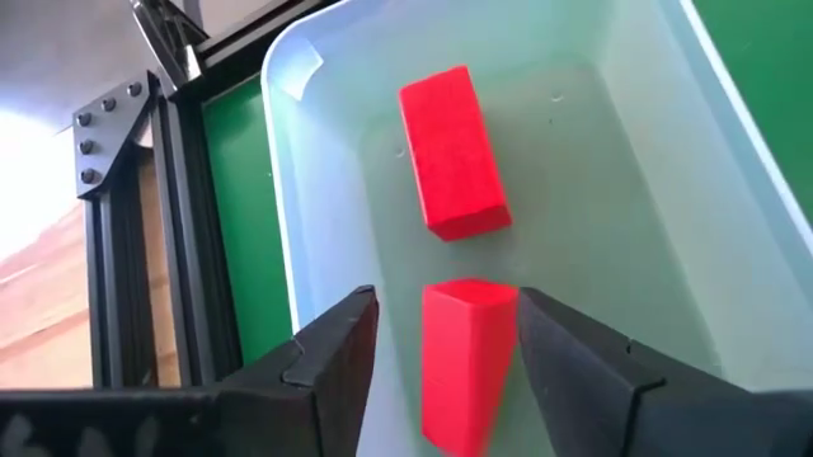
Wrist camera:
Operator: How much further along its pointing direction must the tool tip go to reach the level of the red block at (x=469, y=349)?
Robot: 20 mm
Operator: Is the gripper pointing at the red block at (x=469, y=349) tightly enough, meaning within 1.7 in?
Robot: Yes
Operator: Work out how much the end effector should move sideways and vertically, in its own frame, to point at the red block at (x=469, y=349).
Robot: 10 mm right, 29 mm down
